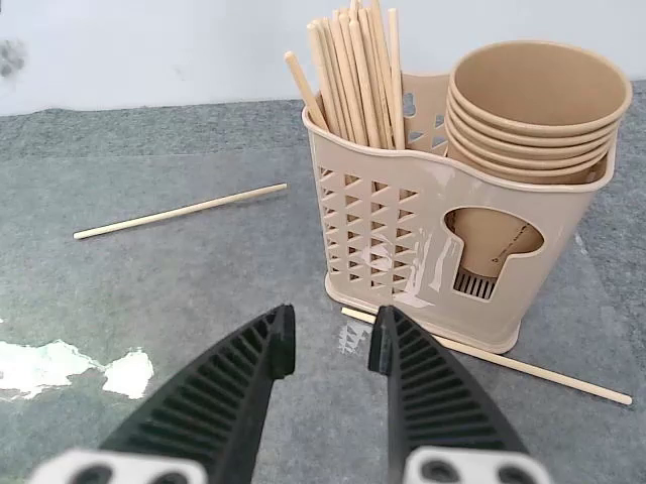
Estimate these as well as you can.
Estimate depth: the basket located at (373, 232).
About 26.8 cm

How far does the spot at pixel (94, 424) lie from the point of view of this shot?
About 29.7 cm

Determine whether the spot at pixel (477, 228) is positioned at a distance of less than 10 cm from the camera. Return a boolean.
False

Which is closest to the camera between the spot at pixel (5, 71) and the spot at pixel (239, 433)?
The spot at pixel (239, 433)

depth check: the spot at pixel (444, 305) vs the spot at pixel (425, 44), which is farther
The spot at pixel (425, 44)

